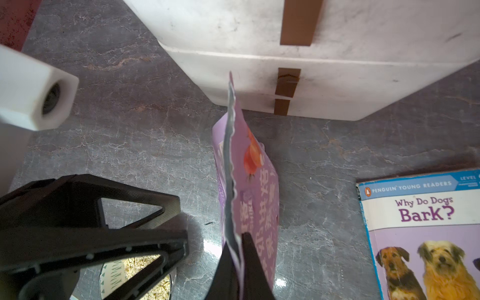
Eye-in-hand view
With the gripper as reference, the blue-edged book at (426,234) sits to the right.
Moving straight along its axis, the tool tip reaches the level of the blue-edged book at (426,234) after 94 millimeters.
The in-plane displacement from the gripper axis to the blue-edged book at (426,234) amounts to 254 millimeters right and 112 millimeters down.
